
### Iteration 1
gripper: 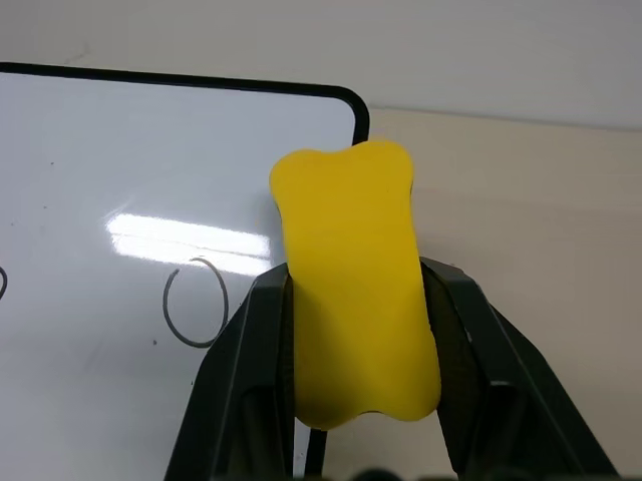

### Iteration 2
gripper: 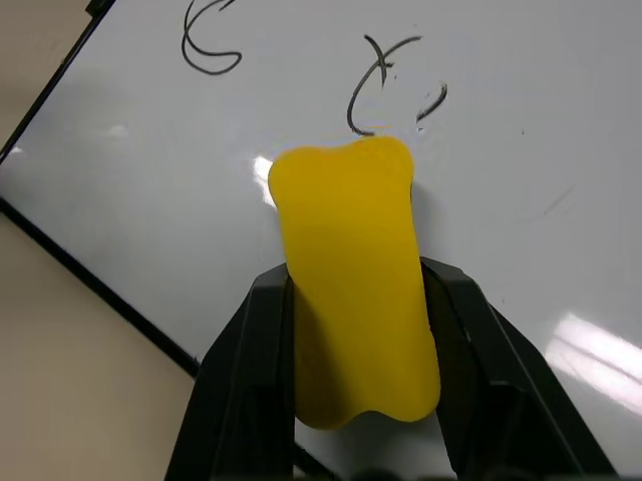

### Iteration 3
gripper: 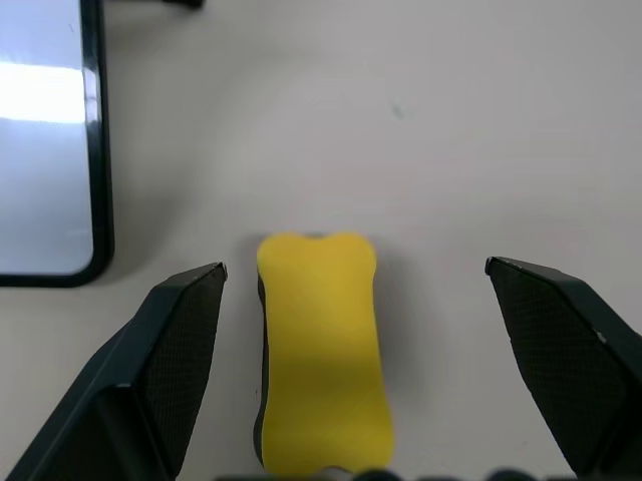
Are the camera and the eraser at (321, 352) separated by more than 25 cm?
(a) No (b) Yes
(a) No

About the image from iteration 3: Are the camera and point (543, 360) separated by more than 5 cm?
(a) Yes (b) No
(a) Yes

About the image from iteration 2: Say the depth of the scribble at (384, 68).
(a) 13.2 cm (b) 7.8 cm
(a) 13.2 cm

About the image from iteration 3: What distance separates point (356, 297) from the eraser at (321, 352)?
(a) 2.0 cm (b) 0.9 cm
(a) 2.0 cm

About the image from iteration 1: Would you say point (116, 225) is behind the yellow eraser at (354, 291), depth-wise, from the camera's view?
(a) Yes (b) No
(a) Yes

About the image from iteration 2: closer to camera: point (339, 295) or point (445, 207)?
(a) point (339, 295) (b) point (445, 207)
(a) point (339, 295)

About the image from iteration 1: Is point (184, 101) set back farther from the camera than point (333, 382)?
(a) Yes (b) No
(a) Yes

